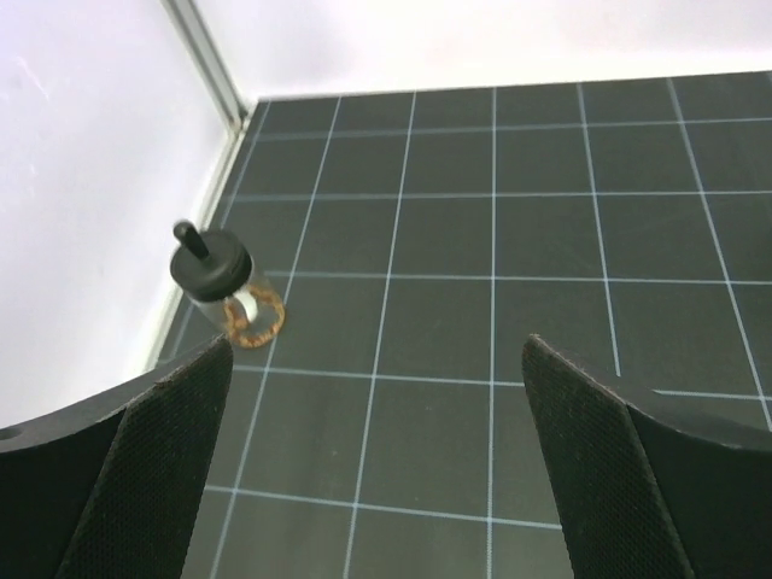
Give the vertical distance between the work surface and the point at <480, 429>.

0.0 inches

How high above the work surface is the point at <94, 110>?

5.9 inches

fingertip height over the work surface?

10.3 inches

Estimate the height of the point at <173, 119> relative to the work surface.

2.6 inches

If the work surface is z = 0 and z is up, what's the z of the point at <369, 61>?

1.5 inches

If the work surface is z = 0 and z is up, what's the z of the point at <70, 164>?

5.5 inches

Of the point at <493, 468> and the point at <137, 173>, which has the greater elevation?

the point at <137, 173>

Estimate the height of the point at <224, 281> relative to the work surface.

3.9 inches

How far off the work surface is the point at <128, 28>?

6.6 inches

